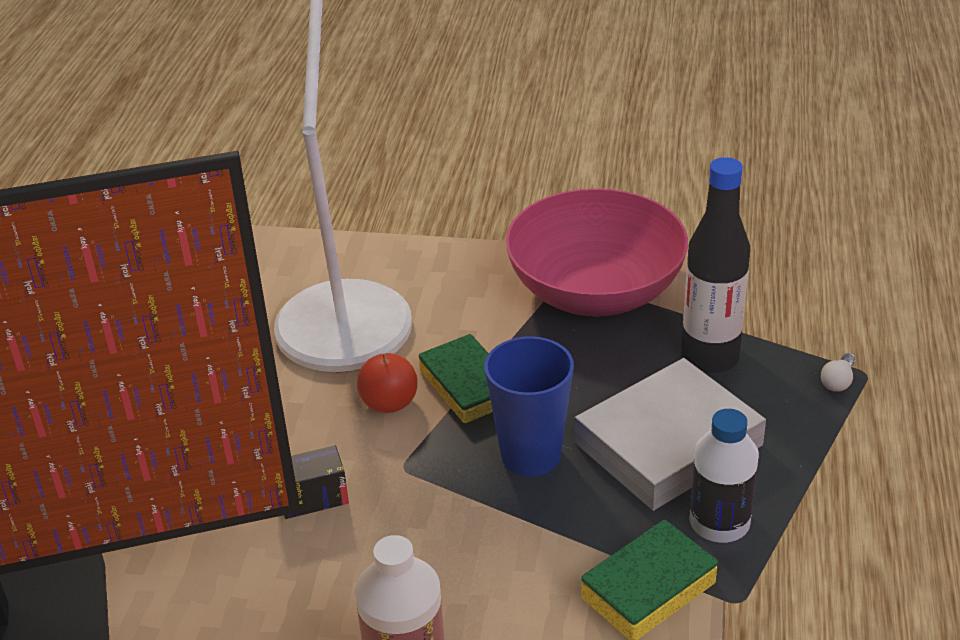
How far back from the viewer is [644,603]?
1.164 m

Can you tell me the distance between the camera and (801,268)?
9.216ft

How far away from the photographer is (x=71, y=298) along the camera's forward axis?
3.286 ft

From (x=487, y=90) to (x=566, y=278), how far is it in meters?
1.929

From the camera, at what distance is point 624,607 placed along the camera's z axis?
3.812ft

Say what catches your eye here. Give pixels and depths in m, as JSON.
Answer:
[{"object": "sponge", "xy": [648, 580], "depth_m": 1.183}, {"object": "bowl", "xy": [596, 250], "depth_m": 1.587}]

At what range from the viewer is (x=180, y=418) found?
1.094m

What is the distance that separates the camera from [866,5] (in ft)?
12.096

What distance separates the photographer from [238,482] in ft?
3.773

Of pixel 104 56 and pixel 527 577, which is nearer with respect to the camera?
pixel 527 577

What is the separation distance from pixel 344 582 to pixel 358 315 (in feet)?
1.165

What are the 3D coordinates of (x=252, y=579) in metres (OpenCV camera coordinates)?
(-0.202, 0.230, 1.239)

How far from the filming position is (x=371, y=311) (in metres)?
1.502

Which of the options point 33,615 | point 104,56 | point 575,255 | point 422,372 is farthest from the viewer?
point 104,56

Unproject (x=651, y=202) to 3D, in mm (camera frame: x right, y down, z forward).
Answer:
(191, -131, 1559)

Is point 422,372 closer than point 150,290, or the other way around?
point 150,290

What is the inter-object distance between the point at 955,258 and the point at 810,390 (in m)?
1.556

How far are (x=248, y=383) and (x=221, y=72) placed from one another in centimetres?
258.3
